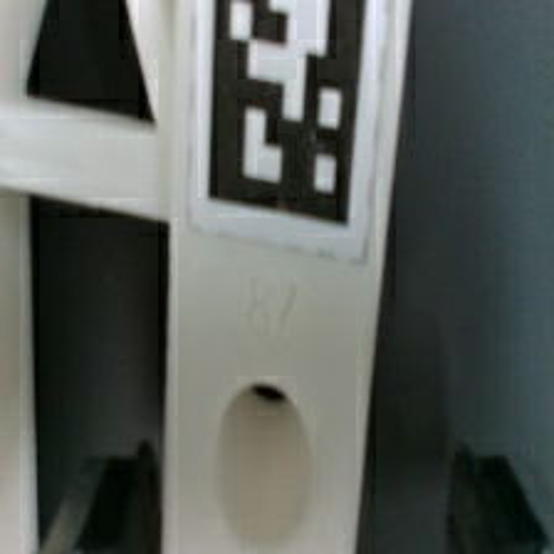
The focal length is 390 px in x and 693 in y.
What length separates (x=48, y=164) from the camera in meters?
0.069

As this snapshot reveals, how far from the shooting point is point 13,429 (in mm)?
95

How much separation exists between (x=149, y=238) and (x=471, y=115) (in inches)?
2.88

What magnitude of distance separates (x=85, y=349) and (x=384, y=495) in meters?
0.077

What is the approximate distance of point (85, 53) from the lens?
0.086 meters

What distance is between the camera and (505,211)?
87mm

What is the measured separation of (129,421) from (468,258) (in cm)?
8.4

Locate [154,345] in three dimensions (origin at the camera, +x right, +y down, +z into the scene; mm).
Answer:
(-31, 10, 95)

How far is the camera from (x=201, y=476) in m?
0.068

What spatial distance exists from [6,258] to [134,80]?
0.037 metres

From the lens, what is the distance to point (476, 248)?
8.9cm

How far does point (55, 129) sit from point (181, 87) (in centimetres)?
2.5

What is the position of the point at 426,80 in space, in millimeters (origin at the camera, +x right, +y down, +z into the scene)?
(31, -23, 84)

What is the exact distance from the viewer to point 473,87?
8.4 centimetres

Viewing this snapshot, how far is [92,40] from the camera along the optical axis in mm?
86

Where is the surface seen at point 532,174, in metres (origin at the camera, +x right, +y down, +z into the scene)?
(0.055, -0.012, 0.086)

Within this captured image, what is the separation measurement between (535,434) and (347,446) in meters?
0.057

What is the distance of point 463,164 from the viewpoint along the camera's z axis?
0.086 metres
